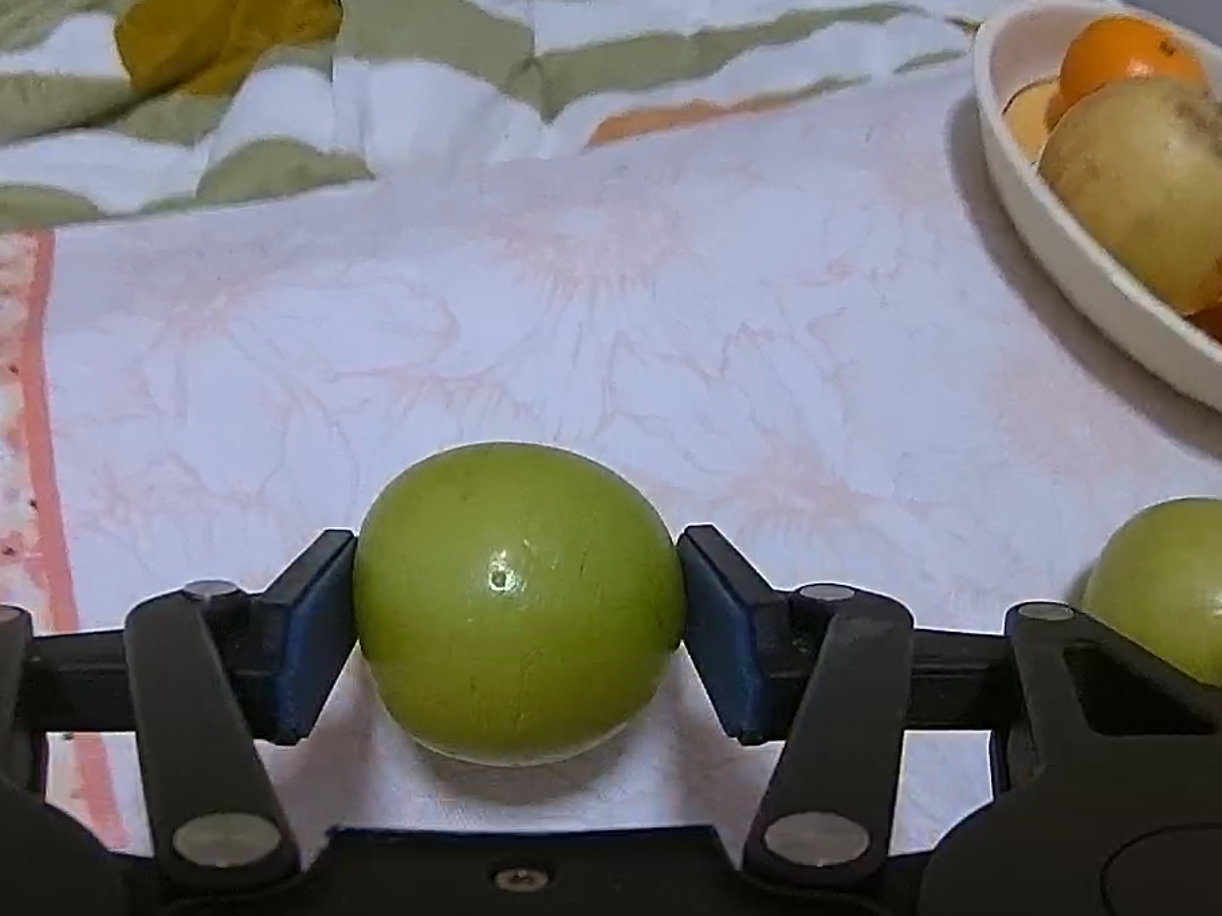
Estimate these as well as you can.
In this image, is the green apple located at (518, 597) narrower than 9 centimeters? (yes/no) Yes.
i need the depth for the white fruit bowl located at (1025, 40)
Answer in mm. 315 millimeters.
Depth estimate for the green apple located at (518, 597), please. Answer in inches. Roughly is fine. 5 inches.
